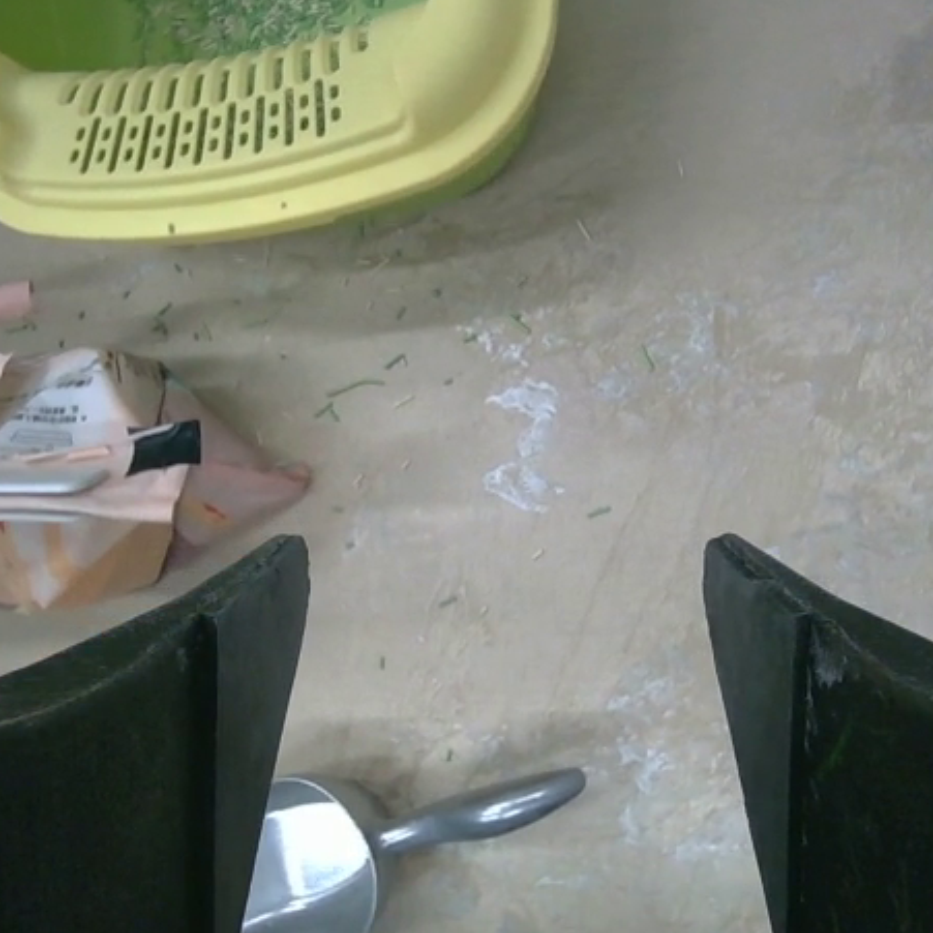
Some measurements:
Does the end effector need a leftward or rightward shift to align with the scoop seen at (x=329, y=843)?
left
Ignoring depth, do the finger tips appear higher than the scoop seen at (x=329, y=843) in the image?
yes
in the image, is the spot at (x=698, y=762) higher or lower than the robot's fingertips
lower
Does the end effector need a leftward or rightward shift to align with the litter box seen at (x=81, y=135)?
left
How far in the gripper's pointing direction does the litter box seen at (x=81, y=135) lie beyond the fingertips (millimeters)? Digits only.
233
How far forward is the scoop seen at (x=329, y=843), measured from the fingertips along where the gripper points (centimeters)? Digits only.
1.9
